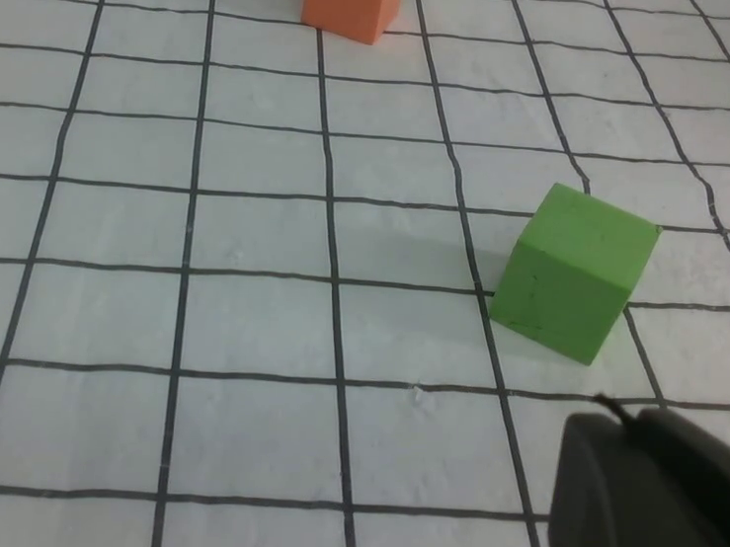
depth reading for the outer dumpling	Outer dumpling not visible.
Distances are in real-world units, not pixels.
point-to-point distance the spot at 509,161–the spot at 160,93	14.4 centimeters.
